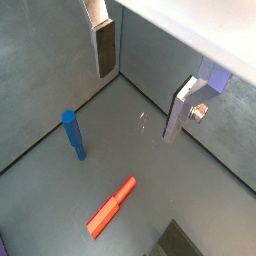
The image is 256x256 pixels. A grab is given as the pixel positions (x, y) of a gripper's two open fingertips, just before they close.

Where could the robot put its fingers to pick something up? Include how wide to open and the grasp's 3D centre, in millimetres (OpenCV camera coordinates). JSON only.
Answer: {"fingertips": [[106, 194], [121, 218]], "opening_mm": 43, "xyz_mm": [-20, 102, 277]}

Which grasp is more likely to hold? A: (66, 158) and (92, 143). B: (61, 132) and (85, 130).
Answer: B

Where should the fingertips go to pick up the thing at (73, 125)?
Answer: [[61, 138], [85, 125]]

